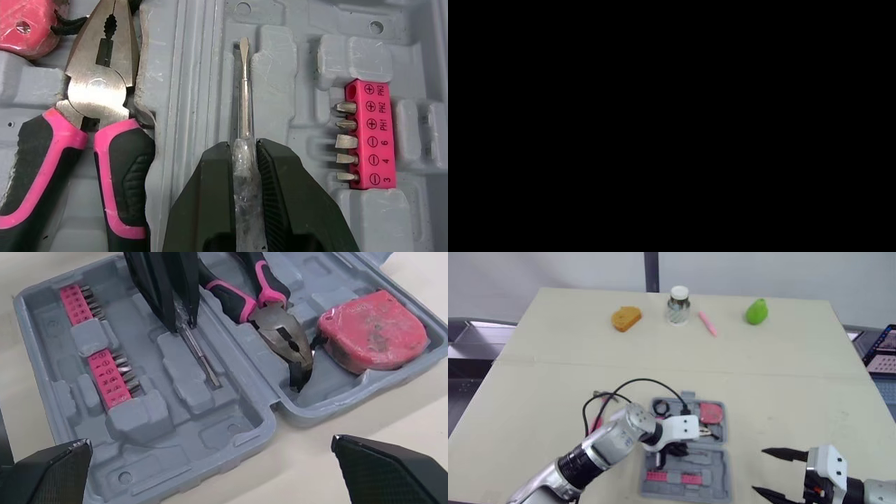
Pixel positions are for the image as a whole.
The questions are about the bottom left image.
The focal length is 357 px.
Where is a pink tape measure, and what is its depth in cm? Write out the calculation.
Location: (370, 332)
Edges: (330, 355), (413, 314)
Size in pixels = sqrt((413 - 330)^2 + (355 - 314)^2) = 93 px
Real size: about 5.9 cm
Distance = focal length * real size / size in pixels = 357 * 5.9 / 93 = 22.6 cm
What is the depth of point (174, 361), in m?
0.235
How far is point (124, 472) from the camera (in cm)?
20.8
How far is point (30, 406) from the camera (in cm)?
24.8
